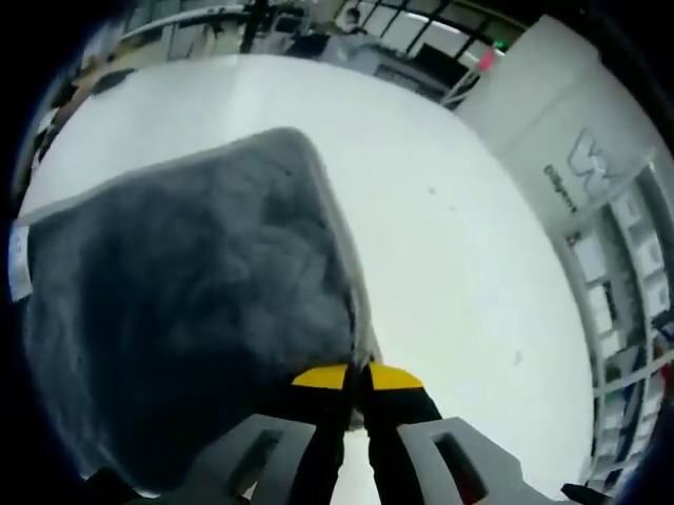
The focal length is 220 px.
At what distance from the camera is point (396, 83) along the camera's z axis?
1.632 meters

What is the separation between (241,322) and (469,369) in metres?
0.181

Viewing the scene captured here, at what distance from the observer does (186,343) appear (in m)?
0.088

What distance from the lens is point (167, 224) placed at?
0.342ft

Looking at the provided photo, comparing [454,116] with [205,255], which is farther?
[454,116]

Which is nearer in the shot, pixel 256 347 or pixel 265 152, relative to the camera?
pixel 256 347

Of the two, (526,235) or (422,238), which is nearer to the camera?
(422,238)

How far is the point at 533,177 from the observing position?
5.449ft

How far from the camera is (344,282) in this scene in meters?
0.135

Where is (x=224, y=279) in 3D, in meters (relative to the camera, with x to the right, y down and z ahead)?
(-0.069, 0.009, 0.109)

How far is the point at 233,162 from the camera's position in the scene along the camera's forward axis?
138 millimetres

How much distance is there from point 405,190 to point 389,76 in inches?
84.33

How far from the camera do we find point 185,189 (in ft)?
0.381

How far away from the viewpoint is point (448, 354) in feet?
0.517

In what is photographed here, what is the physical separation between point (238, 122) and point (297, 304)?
203mm

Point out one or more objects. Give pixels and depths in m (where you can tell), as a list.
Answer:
- white wall panel [574, 137]
- towel [179, 305]: 0.094 m
- white tag [18, 263]

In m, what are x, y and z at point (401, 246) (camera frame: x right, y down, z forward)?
(0.044, -0.014, 0.188)

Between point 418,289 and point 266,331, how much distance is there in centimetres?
12.0
